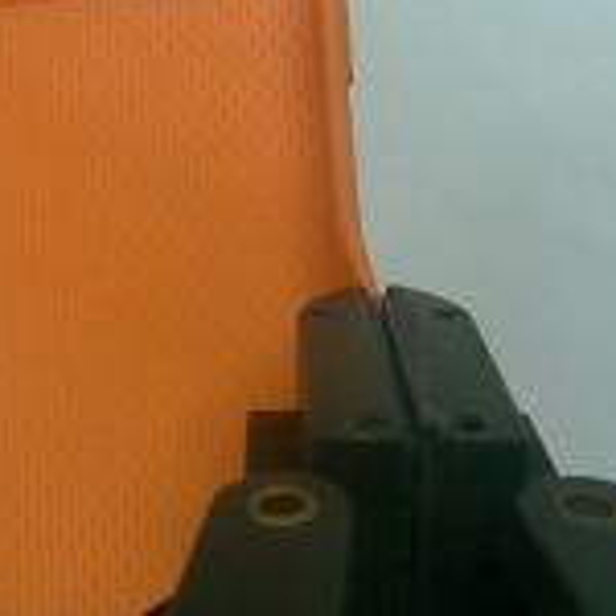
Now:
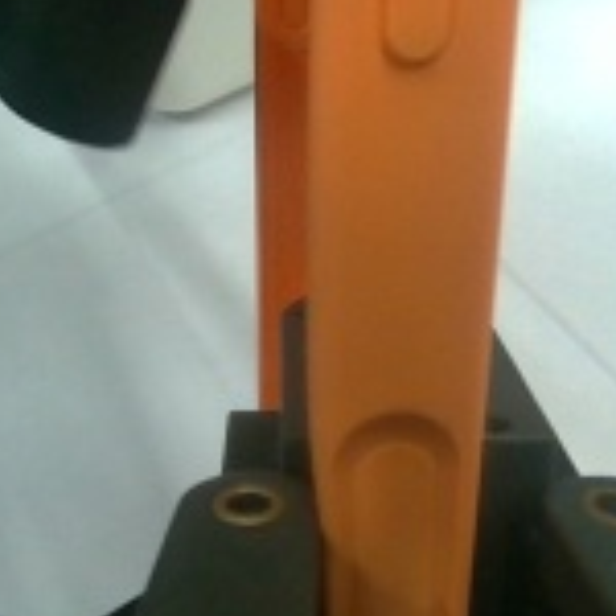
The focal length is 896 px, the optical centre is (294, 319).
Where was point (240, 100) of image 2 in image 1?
out of view
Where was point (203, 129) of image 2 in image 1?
out of view
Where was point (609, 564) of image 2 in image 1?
on the gripper
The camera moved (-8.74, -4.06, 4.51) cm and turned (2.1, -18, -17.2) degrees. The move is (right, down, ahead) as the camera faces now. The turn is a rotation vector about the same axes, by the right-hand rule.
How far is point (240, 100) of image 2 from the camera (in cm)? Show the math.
Same point in image 1: out of view, so can't triangulate
Depth by eye ≈ 34.7 cm
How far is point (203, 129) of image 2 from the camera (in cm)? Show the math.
Same point in image 1: out of view, so can't triangulate
Depth by eye ≈ 34.1 cm
